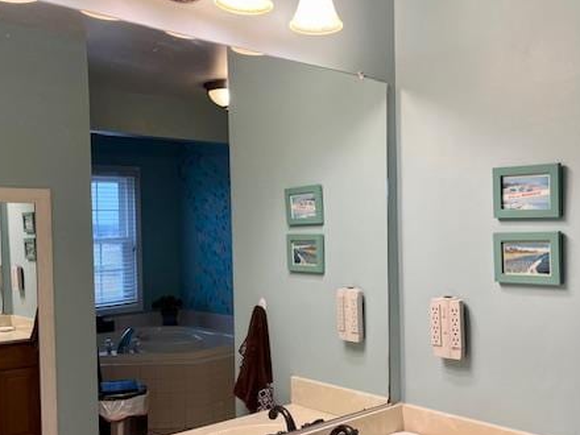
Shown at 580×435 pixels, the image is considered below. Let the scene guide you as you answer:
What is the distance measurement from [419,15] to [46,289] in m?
1.36

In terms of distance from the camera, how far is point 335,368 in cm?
195

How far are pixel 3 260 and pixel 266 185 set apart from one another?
0.76 meters

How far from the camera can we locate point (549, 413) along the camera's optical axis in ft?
5.32

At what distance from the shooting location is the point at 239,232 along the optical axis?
1762 millimetres

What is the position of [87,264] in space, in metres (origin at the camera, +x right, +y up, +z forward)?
(-0.46, -0.11, 1.45)

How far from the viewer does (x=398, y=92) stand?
204 centimetres

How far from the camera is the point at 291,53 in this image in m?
1.84

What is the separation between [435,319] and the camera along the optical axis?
6.14 feet

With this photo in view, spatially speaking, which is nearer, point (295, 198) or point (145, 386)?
point (145, 386)

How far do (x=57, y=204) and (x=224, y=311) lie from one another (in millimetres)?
529

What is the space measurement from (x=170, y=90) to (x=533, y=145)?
3.20 feet

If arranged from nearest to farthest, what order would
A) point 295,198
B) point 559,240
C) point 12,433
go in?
point 12,433 < point 559,240 < point 295,198

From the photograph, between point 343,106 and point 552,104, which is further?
point 343,106

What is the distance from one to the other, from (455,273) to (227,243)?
2.28 ft

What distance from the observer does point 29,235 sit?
53.9 inches

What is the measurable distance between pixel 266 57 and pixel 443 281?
2.80ft

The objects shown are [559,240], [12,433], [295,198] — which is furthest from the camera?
[295,198]

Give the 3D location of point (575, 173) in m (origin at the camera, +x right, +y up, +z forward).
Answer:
(0.75, 0.12, 1.58)

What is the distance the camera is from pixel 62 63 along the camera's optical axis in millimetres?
1420

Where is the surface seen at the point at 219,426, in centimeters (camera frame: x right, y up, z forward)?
(-19, -55, 164)

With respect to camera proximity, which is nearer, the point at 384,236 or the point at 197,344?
the point at 197,344

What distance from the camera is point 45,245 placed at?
140 cm
